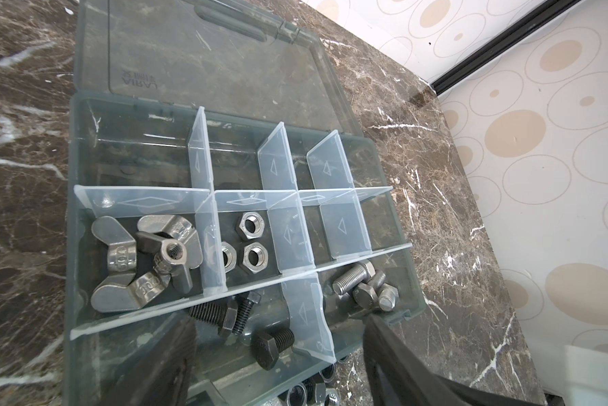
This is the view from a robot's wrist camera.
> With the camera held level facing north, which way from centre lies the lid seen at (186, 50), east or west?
west
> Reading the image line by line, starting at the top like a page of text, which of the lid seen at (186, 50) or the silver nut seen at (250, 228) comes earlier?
the lid
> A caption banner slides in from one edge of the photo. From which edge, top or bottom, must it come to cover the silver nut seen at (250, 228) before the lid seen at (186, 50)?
bottom
